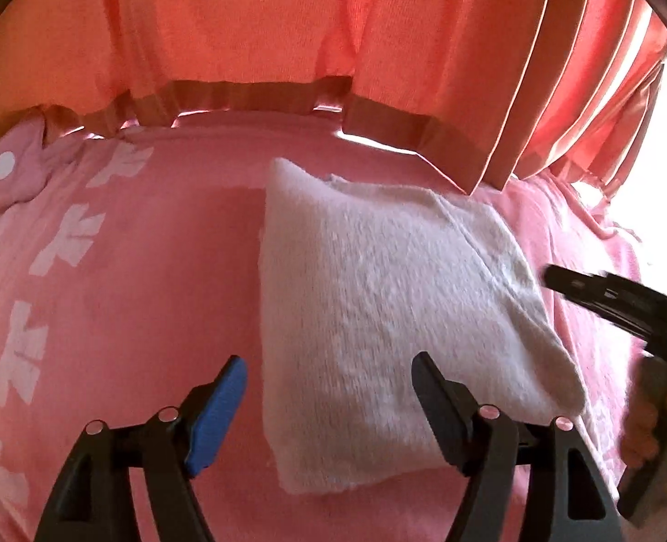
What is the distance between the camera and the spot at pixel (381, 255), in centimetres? 18.8 centimetres
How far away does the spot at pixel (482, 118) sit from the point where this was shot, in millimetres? 322 millimetres
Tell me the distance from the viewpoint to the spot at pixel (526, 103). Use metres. 0.310 metres
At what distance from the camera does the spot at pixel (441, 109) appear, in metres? 0.370 metres
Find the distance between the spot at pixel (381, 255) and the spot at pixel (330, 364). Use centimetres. 8.3 centimetres
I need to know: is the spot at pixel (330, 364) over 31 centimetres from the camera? no
